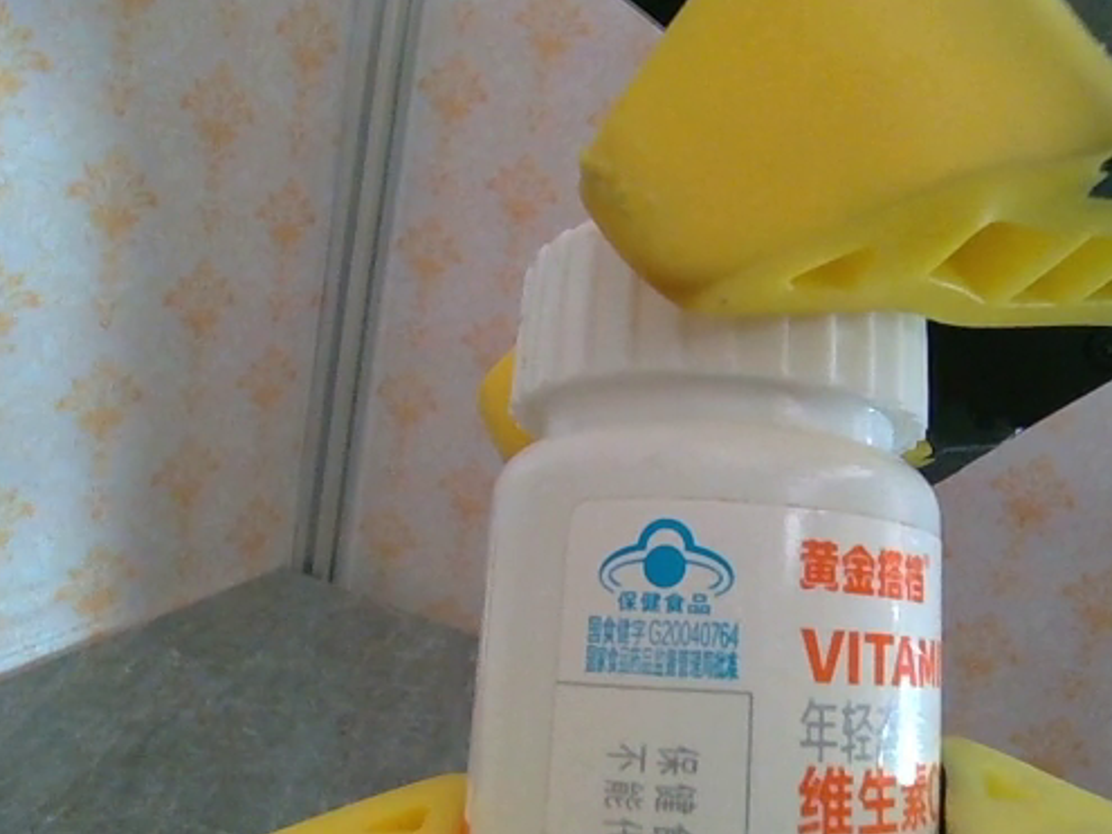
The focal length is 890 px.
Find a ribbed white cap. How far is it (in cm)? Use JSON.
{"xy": [594, 318], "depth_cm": 7.3}
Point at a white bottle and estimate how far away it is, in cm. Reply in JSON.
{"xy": [704, 810], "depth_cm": 6.3}
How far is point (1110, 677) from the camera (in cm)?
63.7
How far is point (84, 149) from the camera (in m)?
0.488
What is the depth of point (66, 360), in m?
0.513
